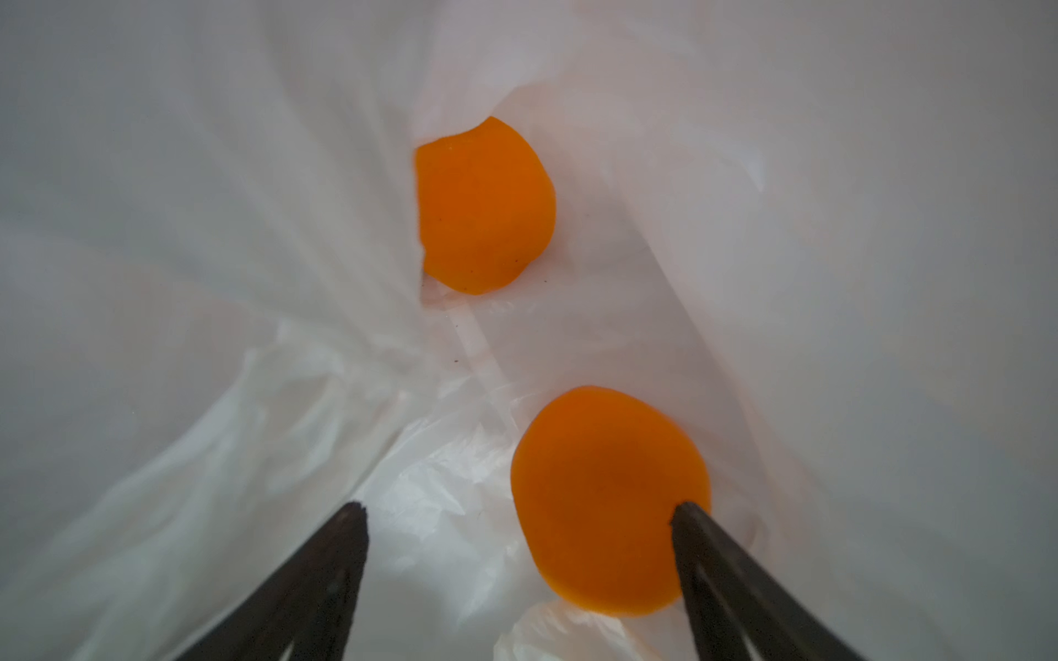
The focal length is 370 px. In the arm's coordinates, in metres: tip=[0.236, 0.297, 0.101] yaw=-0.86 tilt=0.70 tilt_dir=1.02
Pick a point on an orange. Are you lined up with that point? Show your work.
Orange: at (486, 191)
Where the gripper would land if lowered straight down: (557, 459)
Offset right in the picture ~ -0.022 m
Offset up in the picture ~ 0.111 m
Picture right, in the arm's axes = (cos(yaw), sin(yaw)) = (cos(-0.86), sin(-0.86)) = (0.652, -0.758)
Picture up, in the arm's axes = (-sin(yaw), cos(yaw)) = (0.758, 0.652)
Move = offset right * picture right + offset up * picture up = -0.022 * (0.652, -0.758) + 0.111 * (0.758, 0.652) = (0.070, 0.089) m
Goal = tip + move = (0.236, 0.297) + (0.070, 0.089) = (0.306, 0.386) m
Distance to move = sqrt(0.070**2 + 0.089**2) = 0.113 m
Lined up (within 0.02 m)? 0.113 >= 0.02, so no
